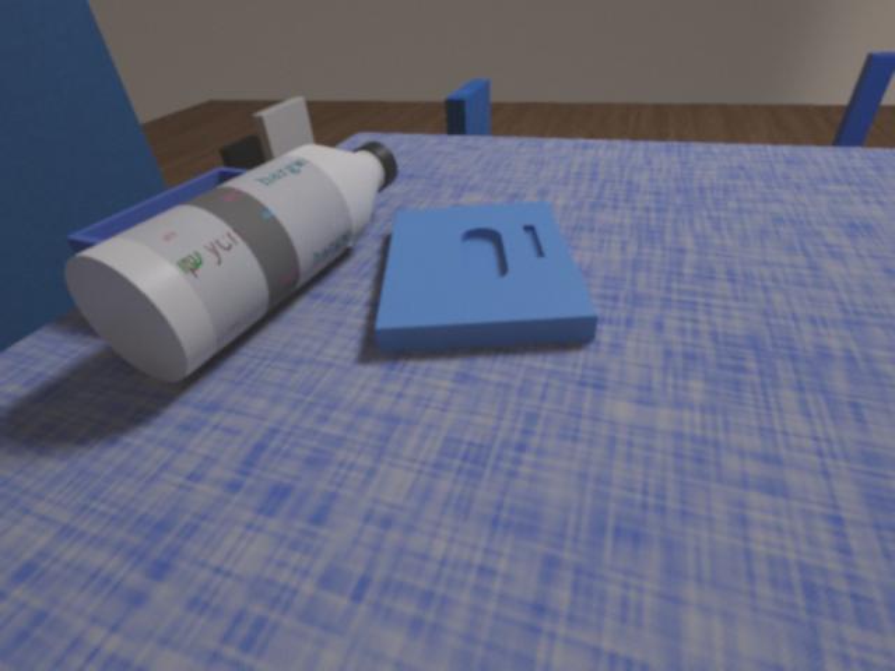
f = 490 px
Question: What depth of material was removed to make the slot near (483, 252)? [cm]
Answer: 0.6 centimetres

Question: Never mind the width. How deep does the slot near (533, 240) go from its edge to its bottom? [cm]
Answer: 0.4 centimetres

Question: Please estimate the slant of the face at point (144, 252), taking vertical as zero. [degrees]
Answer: 66°

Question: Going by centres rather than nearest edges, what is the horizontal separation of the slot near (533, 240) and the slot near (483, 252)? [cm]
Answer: 2.9 centimetres

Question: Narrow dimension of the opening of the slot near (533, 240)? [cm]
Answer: 0.7 centimetres

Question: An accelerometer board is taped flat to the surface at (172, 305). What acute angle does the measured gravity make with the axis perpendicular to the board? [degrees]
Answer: 67°

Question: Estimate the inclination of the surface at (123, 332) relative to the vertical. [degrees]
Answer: 0°

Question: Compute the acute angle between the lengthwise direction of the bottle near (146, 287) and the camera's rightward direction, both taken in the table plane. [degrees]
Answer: 65°

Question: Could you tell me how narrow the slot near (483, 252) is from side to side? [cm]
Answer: 2.2 centimetres

